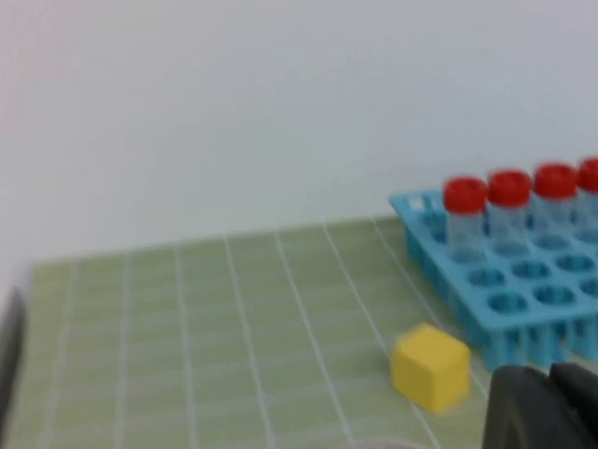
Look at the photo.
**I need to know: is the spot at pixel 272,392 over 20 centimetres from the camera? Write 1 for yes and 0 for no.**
1

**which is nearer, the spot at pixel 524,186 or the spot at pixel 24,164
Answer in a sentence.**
The spot at pixel 524,186 is closer to the camera.

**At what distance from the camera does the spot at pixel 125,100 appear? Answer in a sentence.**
I'd estimate 61.0 centimetres.

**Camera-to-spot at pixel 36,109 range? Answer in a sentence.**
I'd say 60.1 centimetres.

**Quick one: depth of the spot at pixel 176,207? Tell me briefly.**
Approximately 66.5 centimetres.

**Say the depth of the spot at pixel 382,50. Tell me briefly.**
About 62.7 centimetres.

